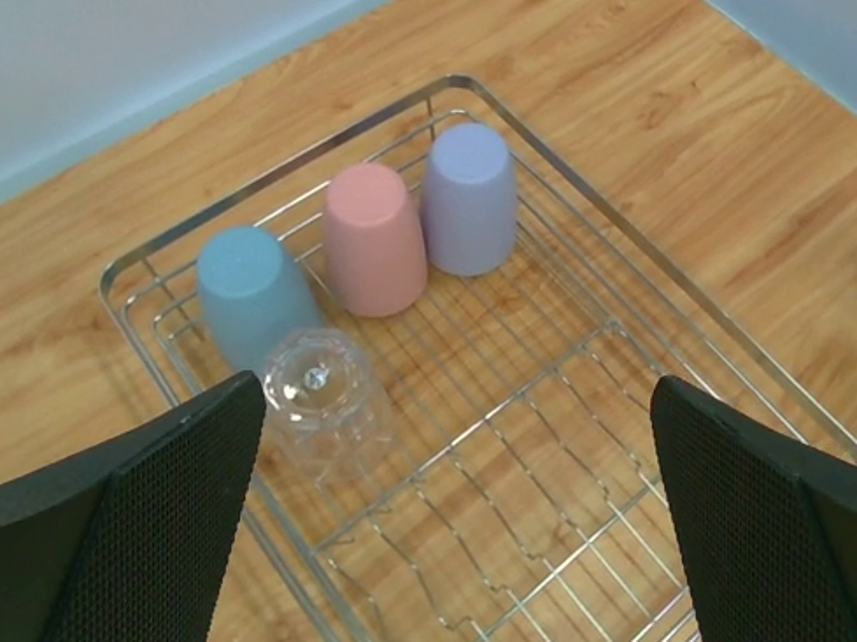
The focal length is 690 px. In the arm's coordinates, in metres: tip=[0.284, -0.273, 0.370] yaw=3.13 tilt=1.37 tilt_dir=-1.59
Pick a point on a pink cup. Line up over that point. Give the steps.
Pink cup: pixel (374, 234)
Spot straight below the gripper: (440, 582)
Gap right in the image: about -0.047 m
Gap up in the image: about 0.191 m
Image right, in the arm's axes = (cos(yaw), sin(yaw)) = (cos(3.13), sin(3.13)) = (-1.000, 0.012)
Image up, in the arm's axes = (-sin(yaw), cos(yaw)) = (-0.012, -1.000)
Move = gap right * image right + gap up * image up = -0.047 * (-1.000, 0.012) + 0.191 * (-0.012, -1.000) = (0.045, -0.192) m
Goal = tip + move = (0.284, -0.273) + (0.045, -0.192) = (0.329, -0.465) m
Distance to move = sqrt(0.045^2 + (-0.192)^2) = 0.197 m
Lined up before moving (within 0.02 m)? 0.197 >= 0.02, so no
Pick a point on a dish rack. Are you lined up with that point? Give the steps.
Dish rack: pixel (498, 570)
Spot straight below the gripper: (440, 582)
Gap right in the image: about 0.039 m
Gap up in the image: about 0.007 m
Image right, in the arm's axes = (cos(yaw), sin(yaw)) = (cos(3.13), sin(3.13)) = (-1.000, 0.012)
Image up, in the arm's axes = (-sin(yaw), cos(yaw)) = (-0.012, -1.000)
Move = gap right * image right + gap up * image up = 0.039 * (-1.000, 0.012) + 0.007 * (-0.012, -1.000) = (-0.039, -0.007) m
Goal = tip + move = (0.284, -0.273) + (-0.039, -0.007) = (0.245, -0.280) m
Distance to move = sqrt((-0.039)^2 + (-0.007)^2) = 0.040 m
Lined up (within 0.02 m)? 0.040 >= 0.02, so no
